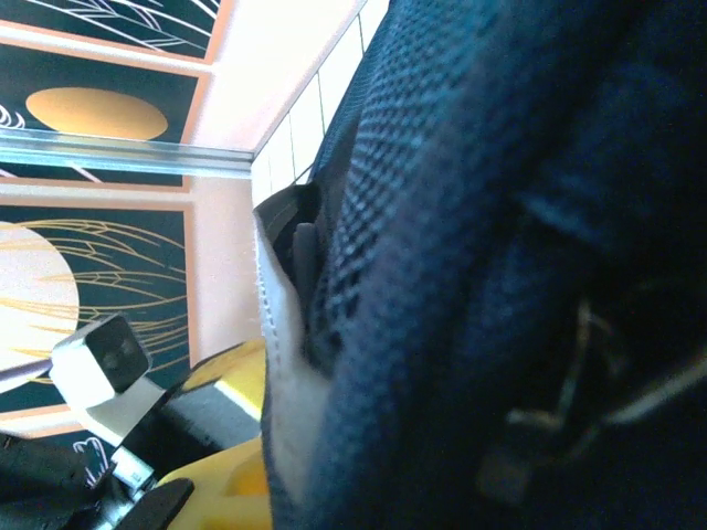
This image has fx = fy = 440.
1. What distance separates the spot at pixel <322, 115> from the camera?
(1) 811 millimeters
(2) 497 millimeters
(2) 497 millimeters
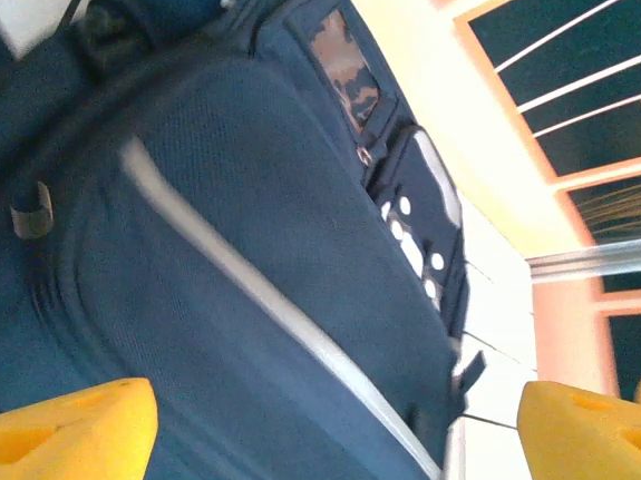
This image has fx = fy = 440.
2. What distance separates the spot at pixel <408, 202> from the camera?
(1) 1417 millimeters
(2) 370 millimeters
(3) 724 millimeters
(2) 370 millimeters
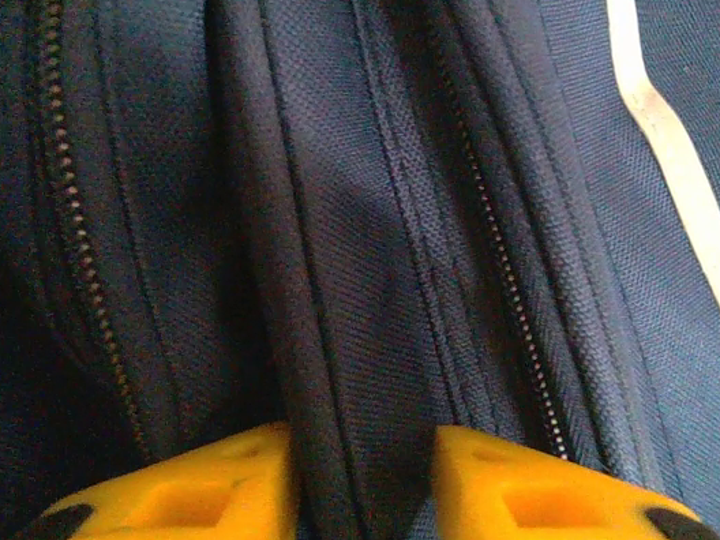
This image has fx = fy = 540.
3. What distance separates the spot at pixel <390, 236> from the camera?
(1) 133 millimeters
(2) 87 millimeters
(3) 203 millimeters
(2) 87 millimeters
